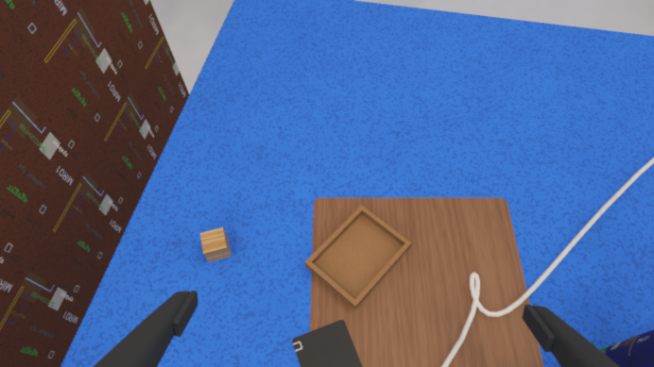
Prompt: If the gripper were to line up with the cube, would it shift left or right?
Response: The answer is left.

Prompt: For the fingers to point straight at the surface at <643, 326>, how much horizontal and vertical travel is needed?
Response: Approximately 29.0 centimetres right and 18.1 centimetres down.

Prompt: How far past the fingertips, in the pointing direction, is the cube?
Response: Estimated 28.3 centimetres.

